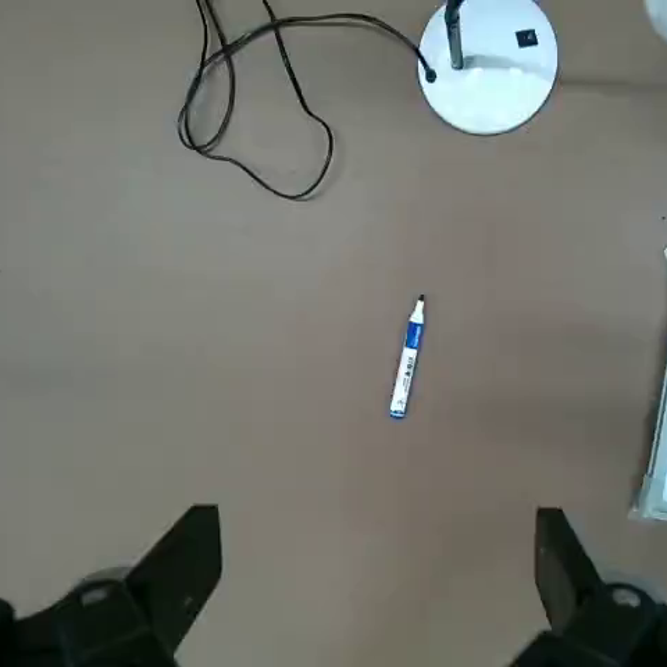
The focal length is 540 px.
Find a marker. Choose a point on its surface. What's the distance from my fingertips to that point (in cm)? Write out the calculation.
Where the fingertips would meet: at (381, 516), depth: about 15.6 cm
Marker: at (407, 360), depth: about 57.7 cm
Forward = object depth - fingertip depth = 57.7 - 15.6 = 42.1 cm
Right of the fingertips: about 0.6 cm
Down from the fingertips: about -3.0 cm
Straight-line distance = sqrt(forward^2 + right^2 + down^2) = sqrt(42.1^2 + 0.6^2 + (-3.0)^2) = 42.2 cm
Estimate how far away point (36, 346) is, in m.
0.60
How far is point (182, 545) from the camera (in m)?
0.12
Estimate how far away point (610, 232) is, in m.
0.56
